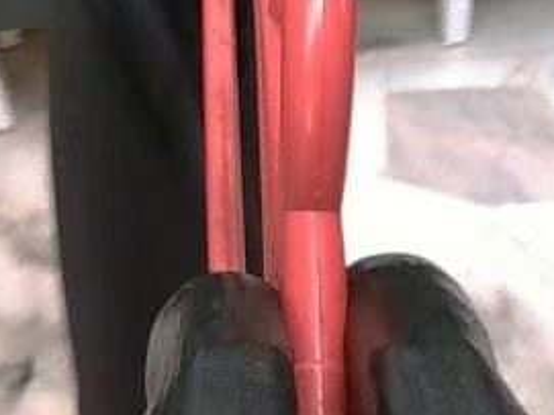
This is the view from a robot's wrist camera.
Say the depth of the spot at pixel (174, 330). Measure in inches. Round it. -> 3
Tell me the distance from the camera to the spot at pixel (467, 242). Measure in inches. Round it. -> 41
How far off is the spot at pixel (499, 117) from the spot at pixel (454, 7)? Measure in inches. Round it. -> 8
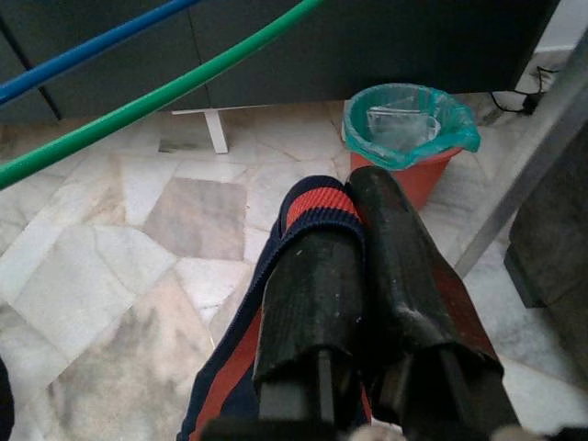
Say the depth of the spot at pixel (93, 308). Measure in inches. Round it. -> 33
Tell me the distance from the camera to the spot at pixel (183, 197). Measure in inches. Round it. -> 40
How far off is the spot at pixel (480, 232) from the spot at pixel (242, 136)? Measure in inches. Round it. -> 38
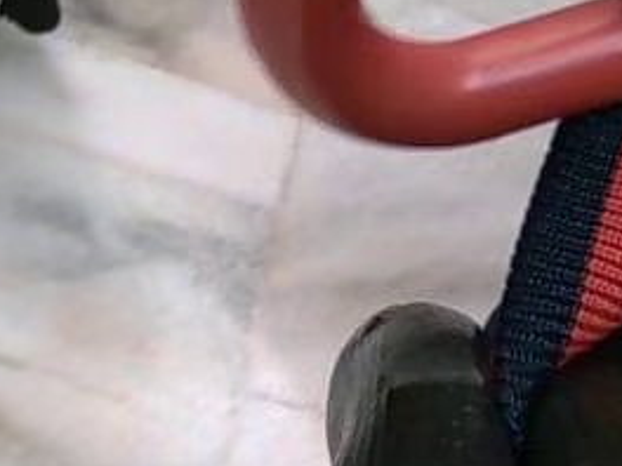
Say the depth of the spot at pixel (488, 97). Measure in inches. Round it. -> 3
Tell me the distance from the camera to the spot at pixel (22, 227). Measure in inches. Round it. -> 35
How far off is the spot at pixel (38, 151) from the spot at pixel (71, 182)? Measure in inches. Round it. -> 2
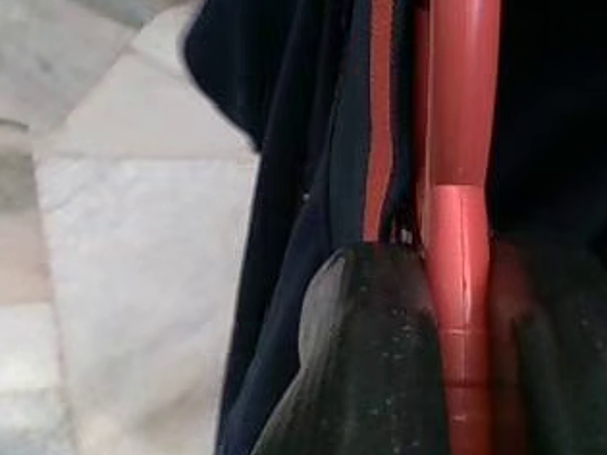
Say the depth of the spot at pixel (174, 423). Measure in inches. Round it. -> 34
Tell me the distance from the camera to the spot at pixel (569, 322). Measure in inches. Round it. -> 3
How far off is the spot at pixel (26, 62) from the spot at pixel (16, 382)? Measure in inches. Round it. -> 20
